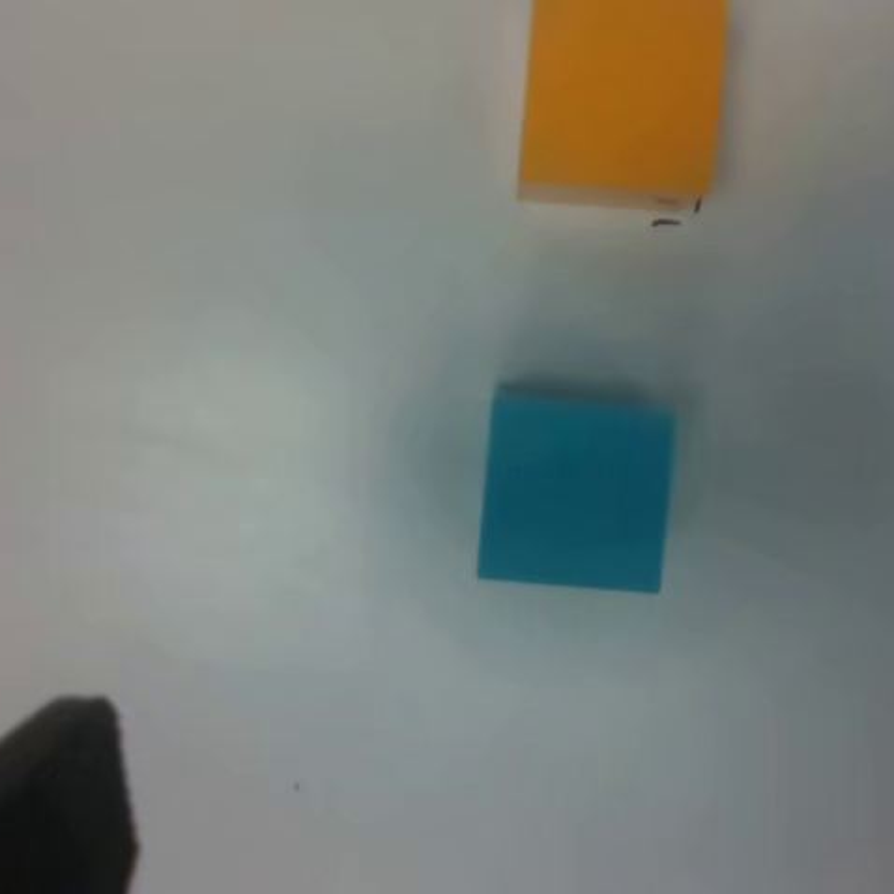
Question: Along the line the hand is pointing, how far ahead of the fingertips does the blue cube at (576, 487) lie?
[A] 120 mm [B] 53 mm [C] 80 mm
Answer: A

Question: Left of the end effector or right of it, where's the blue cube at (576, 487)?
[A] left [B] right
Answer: B

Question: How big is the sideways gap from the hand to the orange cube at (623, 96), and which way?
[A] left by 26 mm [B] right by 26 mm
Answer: B

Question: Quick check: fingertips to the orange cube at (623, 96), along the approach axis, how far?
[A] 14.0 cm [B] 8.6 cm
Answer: A

